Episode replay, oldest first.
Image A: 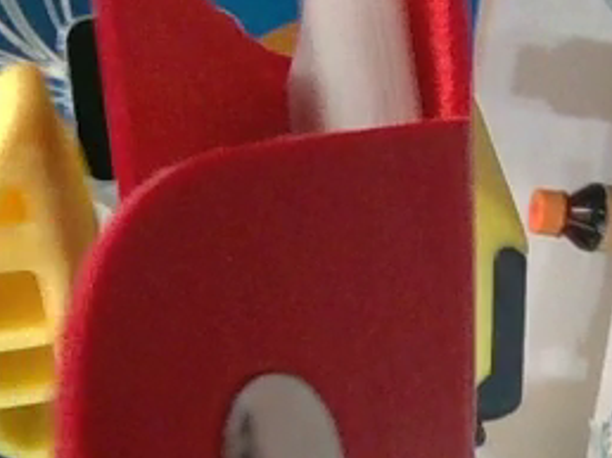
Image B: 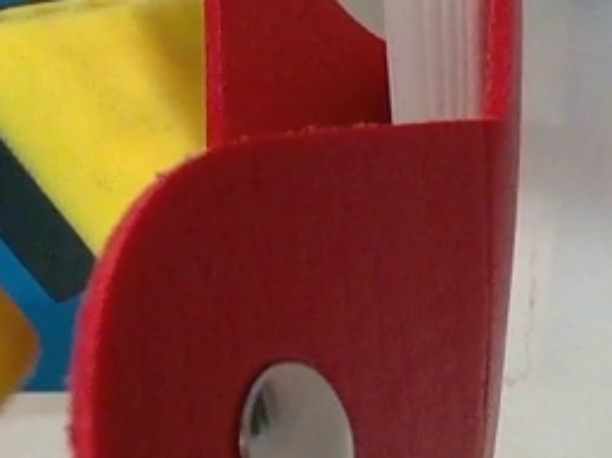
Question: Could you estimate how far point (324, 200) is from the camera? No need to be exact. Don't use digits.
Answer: Six centimetres.

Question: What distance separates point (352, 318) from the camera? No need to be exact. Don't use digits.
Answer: Six centimetres.

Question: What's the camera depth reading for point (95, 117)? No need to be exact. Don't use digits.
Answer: Nineteen centimetres.

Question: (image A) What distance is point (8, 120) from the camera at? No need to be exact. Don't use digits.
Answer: Thirteen centimetres.

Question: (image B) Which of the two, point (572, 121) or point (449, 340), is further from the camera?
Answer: Point (572, 121).

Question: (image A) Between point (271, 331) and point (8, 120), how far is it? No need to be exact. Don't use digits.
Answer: Nine centimetres.

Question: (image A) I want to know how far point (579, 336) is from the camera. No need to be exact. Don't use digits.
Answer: Seventy-three centimetres.

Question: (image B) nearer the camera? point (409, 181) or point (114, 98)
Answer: Point (409, 181).

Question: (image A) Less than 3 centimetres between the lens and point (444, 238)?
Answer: Nope.

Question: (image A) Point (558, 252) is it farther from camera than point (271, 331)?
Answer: Yep.

